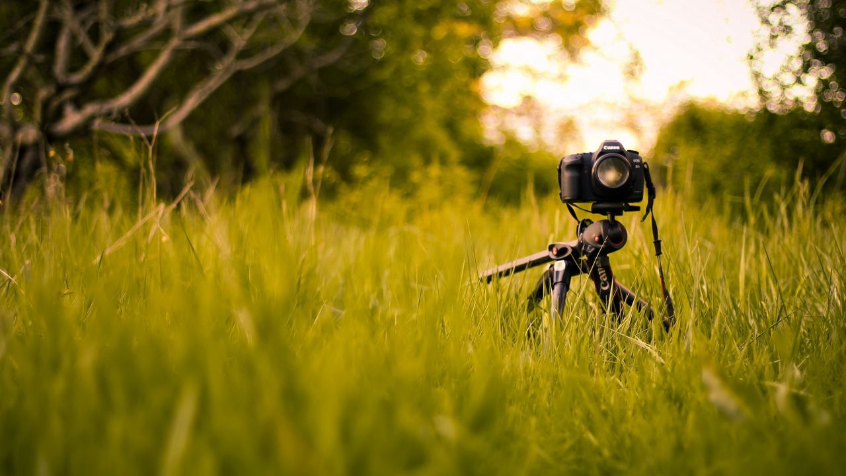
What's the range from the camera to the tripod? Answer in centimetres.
around 114.7 centimeters
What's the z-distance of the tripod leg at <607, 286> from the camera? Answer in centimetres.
around 112.8 centimeters
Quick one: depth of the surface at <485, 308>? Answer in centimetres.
around 104.5 centimeters
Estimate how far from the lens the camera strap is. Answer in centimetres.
around 105.3 centimeters
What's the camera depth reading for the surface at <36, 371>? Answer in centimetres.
around 71.4 centimeters
